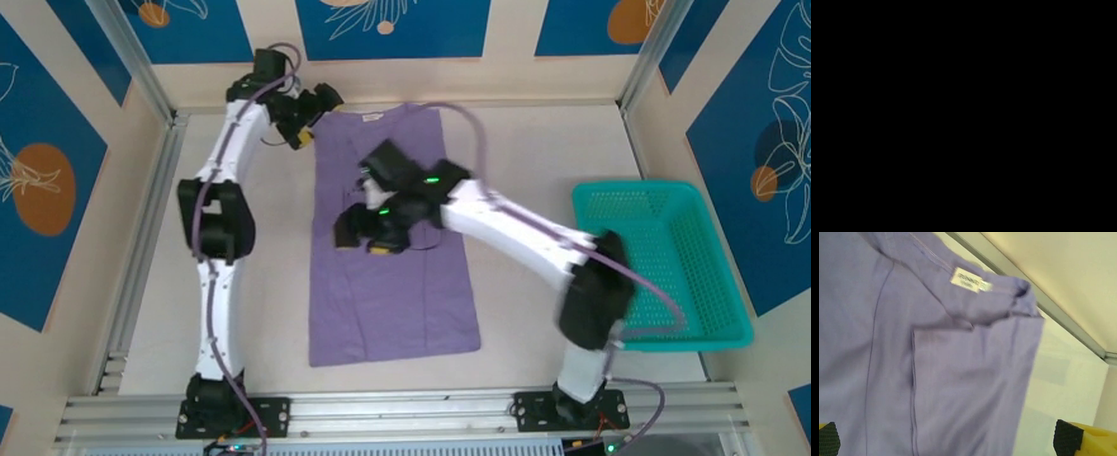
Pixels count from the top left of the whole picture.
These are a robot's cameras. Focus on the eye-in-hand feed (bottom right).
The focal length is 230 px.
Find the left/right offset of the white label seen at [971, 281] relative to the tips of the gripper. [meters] right by 0.030m
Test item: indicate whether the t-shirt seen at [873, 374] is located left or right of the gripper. left
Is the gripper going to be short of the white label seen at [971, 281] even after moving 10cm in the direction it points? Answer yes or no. yes
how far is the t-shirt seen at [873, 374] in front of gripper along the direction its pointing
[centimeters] 9.2cm
